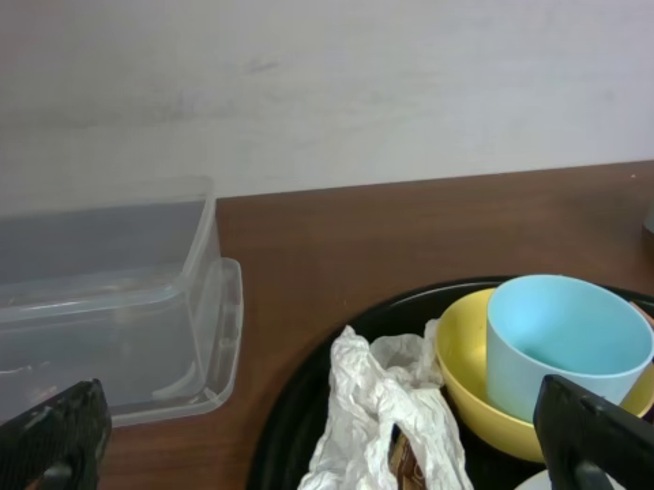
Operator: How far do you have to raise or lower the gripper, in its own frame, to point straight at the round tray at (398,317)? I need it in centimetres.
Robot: Go 13.9 centimetres down.
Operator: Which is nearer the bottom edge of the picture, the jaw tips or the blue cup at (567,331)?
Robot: The jaw tips are nearer the bottom of the picture than the blue cup at (567,331).
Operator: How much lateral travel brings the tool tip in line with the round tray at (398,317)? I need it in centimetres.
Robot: Roughly 5.9 centimetres right.
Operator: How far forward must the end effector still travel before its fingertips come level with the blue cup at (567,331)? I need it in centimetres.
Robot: Looks like 14.5 centimetres.
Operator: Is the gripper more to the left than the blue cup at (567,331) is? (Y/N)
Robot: Y
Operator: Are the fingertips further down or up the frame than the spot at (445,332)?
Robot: In the frame, the fingertips appear further down.
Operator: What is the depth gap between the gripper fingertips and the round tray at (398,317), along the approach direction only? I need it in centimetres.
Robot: 22.7 centimetres along the approach axis.
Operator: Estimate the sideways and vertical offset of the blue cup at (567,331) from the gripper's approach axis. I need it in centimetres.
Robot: Shift 14.6 centimetres right and 9.1 centimetres down.
